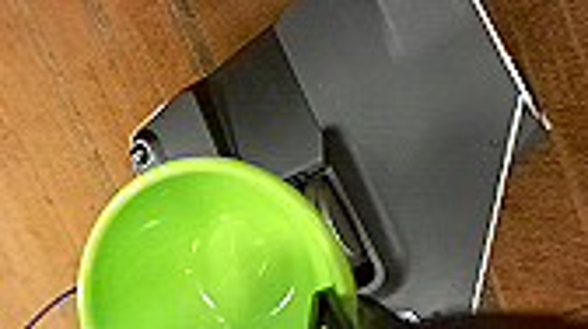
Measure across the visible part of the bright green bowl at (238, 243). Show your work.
Actual size ≈ 10.9 cm
Edge pixels: (89, 243), (334, 243)
Apparent size = 334 - 89 = 245 px
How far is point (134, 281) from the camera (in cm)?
15.1
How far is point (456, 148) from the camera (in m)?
0.367
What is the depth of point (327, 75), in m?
0.427
